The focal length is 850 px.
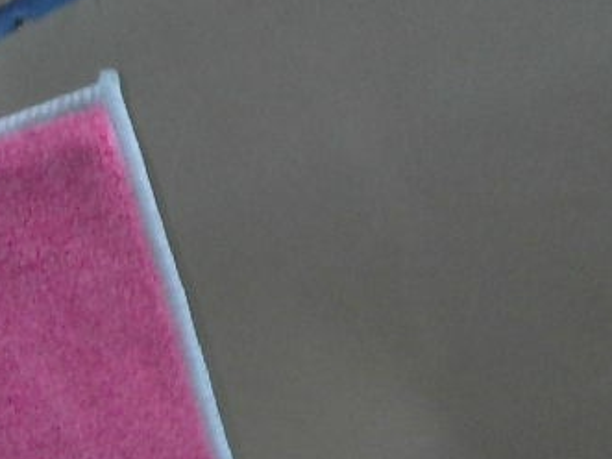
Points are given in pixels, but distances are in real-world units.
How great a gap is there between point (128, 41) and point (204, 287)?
0.078m

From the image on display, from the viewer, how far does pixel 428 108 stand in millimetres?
233

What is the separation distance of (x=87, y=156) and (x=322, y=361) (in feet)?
0.310

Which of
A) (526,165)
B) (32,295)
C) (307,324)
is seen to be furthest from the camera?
(32,295)

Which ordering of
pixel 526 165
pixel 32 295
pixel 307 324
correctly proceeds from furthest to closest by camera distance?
pixel 32 295 > pixel 307 324 > pixel 526 165

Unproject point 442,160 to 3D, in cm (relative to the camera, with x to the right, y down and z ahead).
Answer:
(3.7, -1.9, 23.3)

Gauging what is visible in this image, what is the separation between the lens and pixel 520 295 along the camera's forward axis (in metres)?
0.231

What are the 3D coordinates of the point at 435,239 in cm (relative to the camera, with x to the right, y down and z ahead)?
(3.5, 0.3, 23.6)

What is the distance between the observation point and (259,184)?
0.248 meters

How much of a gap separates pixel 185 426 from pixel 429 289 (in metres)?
0.085

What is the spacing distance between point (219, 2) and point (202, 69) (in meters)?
0.020

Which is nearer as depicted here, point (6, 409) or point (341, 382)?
point (341, 382)

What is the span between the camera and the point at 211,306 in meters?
0.255

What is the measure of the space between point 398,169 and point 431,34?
0.124ft

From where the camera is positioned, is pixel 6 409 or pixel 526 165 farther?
pixel 6 409

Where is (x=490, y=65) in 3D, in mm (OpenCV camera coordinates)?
(49, -44, 228)

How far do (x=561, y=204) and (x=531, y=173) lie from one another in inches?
0.44

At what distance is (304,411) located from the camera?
25.0 cm

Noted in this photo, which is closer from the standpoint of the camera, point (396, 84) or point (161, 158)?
point (396, 84)

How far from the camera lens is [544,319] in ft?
0.755

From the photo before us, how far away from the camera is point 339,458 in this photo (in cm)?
24.9

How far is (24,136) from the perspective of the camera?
265 mm

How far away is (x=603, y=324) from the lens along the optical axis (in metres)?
0.227
